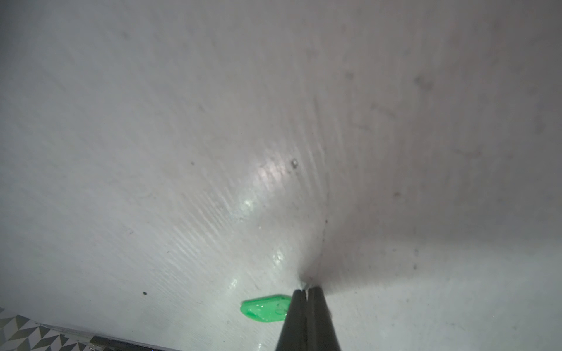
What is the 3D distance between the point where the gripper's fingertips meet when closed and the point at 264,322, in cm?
6.1

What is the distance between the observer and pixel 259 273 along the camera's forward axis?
93 millimetres

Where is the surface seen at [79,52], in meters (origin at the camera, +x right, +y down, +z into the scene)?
(-0.049, -0.028, 0.044)

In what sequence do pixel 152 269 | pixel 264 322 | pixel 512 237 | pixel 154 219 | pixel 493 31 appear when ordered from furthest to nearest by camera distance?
pixel 264 322 > pixel 152 269 > pixel 154 219 > pixel 512 237 > pixel 493 31

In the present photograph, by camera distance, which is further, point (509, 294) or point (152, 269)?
point (152, 269)

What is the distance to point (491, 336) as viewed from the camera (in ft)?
0.308

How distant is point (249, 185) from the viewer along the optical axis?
6.0 cm

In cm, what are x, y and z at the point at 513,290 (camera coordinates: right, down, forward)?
(7.6, 3.5, 6.9)

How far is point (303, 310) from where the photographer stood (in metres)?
0.078

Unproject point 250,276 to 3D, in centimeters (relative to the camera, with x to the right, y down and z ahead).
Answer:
(-2.3, 4.3, 9.7)

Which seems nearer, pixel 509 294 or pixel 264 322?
pixel 509 294

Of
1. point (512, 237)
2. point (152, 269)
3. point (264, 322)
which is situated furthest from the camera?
point (264, 322)

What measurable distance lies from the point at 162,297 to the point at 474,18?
0.658ft

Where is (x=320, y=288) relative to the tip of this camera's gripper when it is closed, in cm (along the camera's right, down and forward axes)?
(1.0, -0.6, -0.5)

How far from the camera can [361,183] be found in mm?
52

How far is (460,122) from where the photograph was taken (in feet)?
0.132

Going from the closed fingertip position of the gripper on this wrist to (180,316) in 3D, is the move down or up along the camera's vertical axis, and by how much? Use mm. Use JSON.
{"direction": "down", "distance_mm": 56}

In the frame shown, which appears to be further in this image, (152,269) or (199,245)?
(152,269)

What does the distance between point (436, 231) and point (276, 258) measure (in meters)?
0.058

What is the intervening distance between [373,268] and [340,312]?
0.045 m

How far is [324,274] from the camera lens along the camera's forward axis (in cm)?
8.4

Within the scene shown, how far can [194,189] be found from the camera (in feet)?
0.214

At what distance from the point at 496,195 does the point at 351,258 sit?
0.147 feet

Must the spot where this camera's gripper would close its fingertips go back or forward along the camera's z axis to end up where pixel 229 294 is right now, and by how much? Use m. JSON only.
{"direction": "forward", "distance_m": 0.021}

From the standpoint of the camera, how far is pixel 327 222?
0.064 meters

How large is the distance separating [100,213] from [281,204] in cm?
8.4

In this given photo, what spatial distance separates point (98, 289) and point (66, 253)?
0.065 meters
